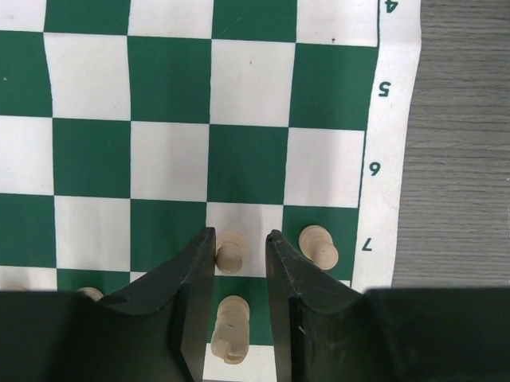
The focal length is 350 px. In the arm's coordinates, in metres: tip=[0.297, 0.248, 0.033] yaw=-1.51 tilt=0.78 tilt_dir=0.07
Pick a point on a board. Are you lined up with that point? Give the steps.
Board: pixel (150, 80)
Spot straight below the gripper: (239, 228)
Gap right in the picture ≈ -0.041 m
Gap up in the picture ≈ 0.069 m
Picture right, in the arm's axes = (cos(yaw), sin(yaw)) = (cos(-1.51), sin(-1.51)) = (0.061, -0.998)
Picture up, in the arm's axes = (-sin(yaw), cos(yaw)) = (0.998, 0.061)
Move = gap right × picture right + gap up × picture up = -0.041 × (0.061, -0.998) + 0.069 × (0.998, 0.061) = (0.066, 0.045) m
Goal = tip + move = (0.297, 0.248) + (0.066, 0.045) = (0.363, 0.293) m
Distance to move = √(0.066² + 0.045²) = 0.080 m
Lined up (within 0.02 m)? 0.080 ≥ 0.02, so no
